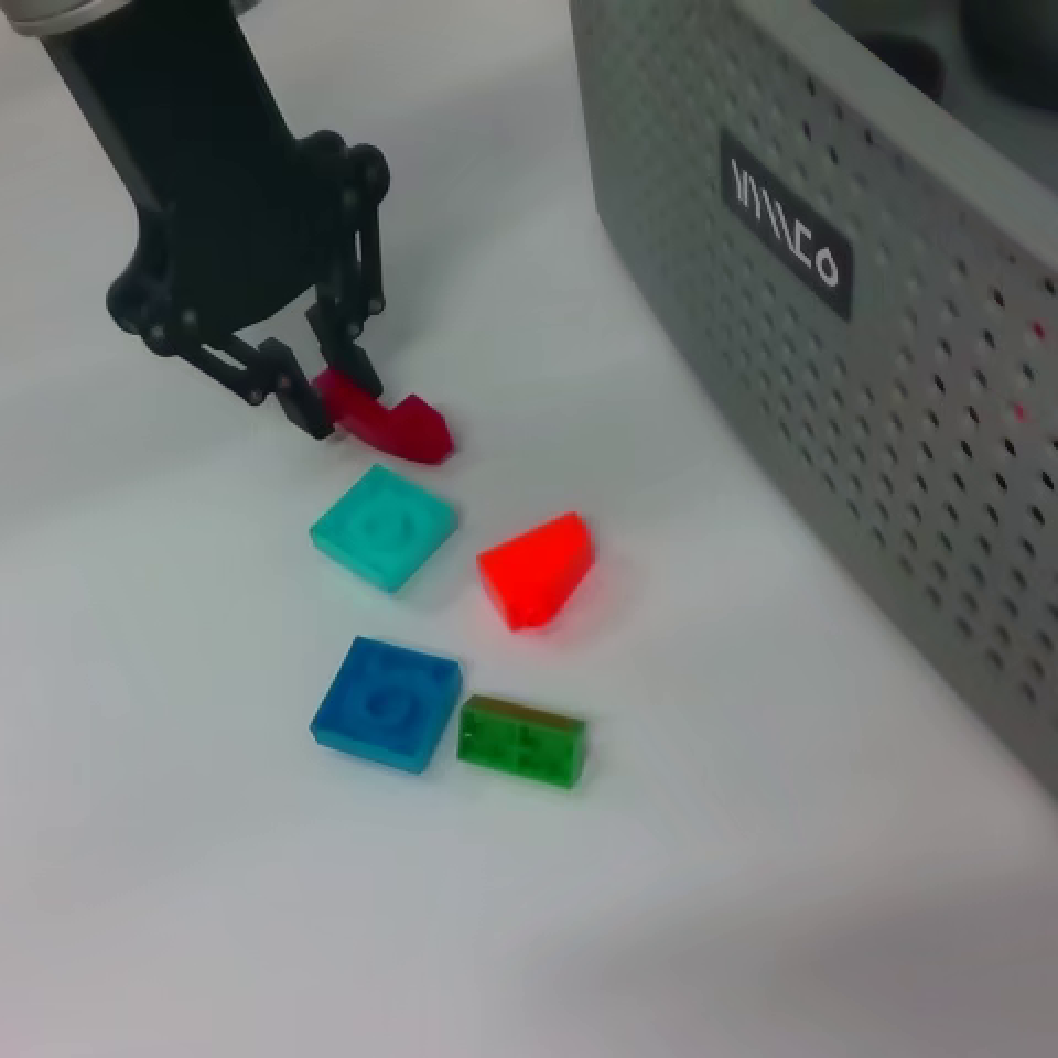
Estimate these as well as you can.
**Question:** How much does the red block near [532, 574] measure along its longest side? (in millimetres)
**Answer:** roughly 32 millimetres

